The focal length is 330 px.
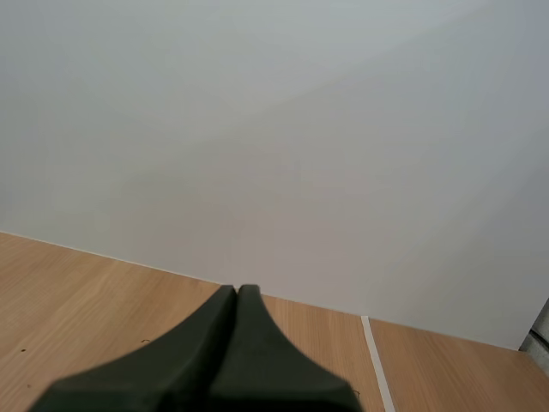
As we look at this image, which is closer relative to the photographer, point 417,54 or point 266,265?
point 417,54

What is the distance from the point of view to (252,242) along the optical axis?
1.653ft

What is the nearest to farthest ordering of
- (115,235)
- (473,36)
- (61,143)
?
(473,36)
(61,143)
(115,235)

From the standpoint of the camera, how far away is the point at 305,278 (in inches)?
20.45

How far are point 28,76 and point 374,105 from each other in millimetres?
455

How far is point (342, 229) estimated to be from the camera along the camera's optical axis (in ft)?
1.593

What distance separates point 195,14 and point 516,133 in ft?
1.408

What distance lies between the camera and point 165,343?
0.232ft

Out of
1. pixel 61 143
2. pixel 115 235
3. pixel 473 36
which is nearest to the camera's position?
pixel 473 36

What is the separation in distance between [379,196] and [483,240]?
168 millimetres

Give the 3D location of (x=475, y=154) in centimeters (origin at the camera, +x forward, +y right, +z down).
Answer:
(43.4, 26.0, -7.2)

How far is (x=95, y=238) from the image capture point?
522 millimetres

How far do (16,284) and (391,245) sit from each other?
0.513m

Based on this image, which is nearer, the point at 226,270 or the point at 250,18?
the point at 250,18

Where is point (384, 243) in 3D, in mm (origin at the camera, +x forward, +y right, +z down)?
(489, 157, 51)

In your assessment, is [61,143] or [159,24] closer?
[159,24]

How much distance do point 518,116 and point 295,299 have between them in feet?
1.310

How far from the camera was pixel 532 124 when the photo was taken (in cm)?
41.8

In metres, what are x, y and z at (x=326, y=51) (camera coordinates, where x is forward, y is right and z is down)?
(0.401, 0.058, -0.192)

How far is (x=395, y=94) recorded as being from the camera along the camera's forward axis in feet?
1.360

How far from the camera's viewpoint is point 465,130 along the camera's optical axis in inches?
16.70

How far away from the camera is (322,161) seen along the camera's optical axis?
0.451 m

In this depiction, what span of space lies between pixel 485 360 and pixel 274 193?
404mm
